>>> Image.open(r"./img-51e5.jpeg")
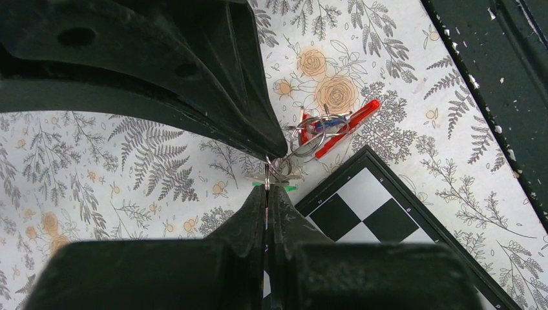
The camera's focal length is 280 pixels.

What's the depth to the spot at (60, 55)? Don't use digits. Sixty-five millimetres
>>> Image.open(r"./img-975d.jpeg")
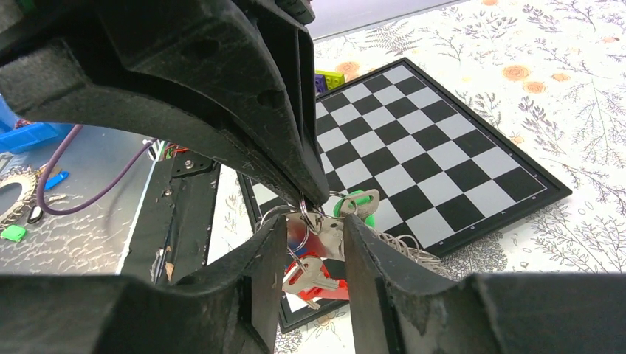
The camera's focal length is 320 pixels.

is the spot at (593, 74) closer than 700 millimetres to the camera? Yep
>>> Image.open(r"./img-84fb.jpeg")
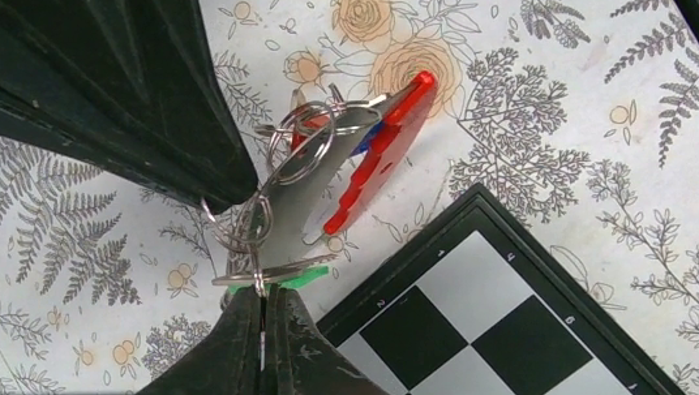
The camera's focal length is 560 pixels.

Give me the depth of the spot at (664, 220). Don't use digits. Two hundred fifty-nine millimetres
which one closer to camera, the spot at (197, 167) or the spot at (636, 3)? The spot at (197, 167)
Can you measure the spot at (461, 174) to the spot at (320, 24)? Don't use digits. One hundred four millimetres
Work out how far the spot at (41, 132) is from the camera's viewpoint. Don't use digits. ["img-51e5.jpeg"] Three hundred seventy-nine millimetres
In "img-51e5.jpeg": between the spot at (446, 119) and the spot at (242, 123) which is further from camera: The spot at (446, 119)
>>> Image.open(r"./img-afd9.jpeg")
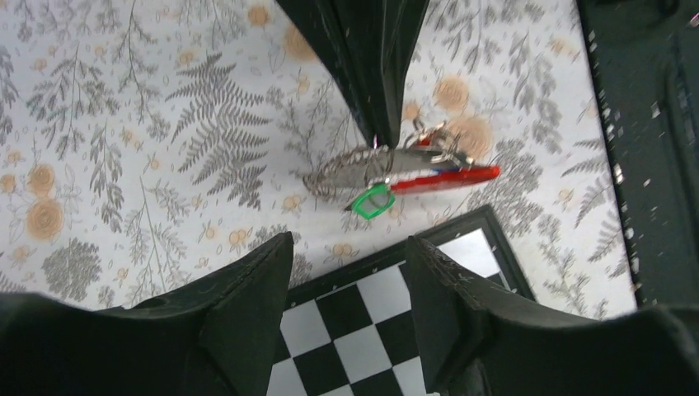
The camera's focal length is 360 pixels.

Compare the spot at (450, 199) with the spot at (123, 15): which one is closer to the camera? The spot at (450, 199)
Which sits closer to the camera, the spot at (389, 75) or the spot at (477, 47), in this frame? The spot at (389, 75)
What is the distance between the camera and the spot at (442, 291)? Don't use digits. Eighty-nine millimetres
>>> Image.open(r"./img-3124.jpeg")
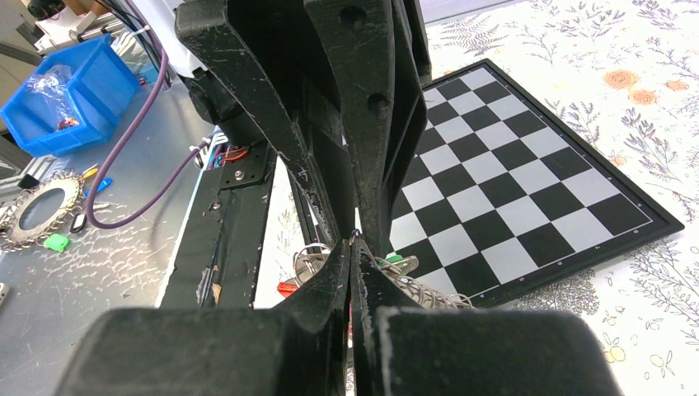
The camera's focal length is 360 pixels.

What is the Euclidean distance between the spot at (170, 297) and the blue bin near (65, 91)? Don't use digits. Four hundred seventy-eight millimetres
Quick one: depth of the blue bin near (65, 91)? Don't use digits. Six hundred thirty millimetres
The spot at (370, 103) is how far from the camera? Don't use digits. One hundred twenty-six millimetres
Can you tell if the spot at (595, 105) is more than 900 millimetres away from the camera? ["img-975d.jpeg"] Nope
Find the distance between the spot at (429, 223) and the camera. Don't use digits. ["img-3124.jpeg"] Three hundred sixty-four millimetres
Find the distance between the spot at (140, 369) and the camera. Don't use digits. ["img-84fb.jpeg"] Three hundred ten millimetres
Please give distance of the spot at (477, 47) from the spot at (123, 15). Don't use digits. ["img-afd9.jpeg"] Three hundred fifty millimetres
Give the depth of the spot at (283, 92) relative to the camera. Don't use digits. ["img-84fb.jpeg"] Two hundred ninety-three millimetres
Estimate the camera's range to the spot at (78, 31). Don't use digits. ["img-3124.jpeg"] One thousand one hundred forty-two millimetres
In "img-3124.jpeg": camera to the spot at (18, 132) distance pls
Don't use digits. Six hundred seventy-one millimetres
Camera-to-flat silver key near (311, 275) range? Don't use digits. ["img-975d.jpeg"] One hundred seventy-six millimetres
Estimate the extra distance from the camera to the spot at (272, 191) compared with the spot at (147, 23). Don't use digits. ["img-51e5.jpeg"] Fifty-nine millimetres
